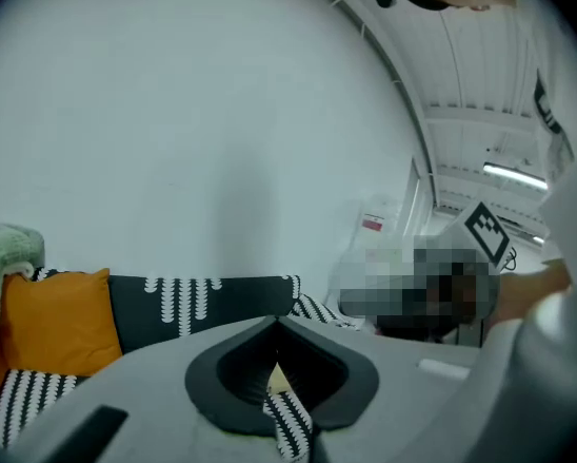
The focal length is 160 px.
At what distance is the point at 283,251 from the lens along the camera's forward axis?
0.872 metres

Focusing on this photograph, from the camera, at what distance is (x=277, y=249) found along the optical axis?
0.843 meters

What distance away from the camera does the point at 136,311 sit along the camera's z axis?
39.8 cm

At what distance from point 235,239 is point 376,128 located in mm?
1434

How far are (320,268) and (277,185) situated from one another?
677mm

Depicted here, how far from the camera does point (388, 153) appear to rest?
4.481ft

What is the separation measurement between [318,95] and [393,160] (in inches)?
45.78

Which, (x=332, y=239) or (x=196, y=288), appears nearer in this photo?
(x=196, y=288)

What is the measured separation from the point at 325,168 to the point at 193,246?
0.821m

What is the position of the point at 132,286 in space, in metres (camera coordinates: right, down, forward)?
(-0.570, 0.196, 0.410)

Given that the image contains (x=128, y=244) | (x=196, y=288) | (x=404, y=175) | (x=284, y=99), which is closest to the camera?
(x=128, y=244)

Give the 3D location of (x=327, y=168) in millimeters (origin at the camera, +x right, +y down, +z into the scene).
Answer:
(239, -381, 924)

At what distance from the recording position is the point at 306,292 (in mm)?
1098

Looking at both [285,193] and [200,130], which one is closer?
[200,130]

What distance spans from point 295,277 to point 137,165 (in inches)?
36.39

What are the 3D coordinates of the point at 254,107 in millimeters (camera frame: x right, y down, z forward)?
(-139, -540, 586)

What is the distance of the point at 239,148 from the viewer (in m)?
0.601

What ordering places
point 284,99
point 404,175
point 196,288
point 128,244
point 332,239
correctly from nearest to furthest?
1. point 128,244
2. point 196,288
3. point 284,99
4. point 332,239
5. point 404,175

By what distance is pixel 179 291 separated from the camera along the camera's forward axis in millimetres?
519

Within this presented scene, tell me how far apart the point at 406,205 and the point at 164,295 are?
3437mm

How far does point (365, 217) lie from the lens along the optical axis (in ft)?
3.756

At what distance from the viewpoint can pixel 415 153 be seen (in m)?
1.995

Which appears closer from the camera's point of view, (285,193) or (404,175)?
(285,193)
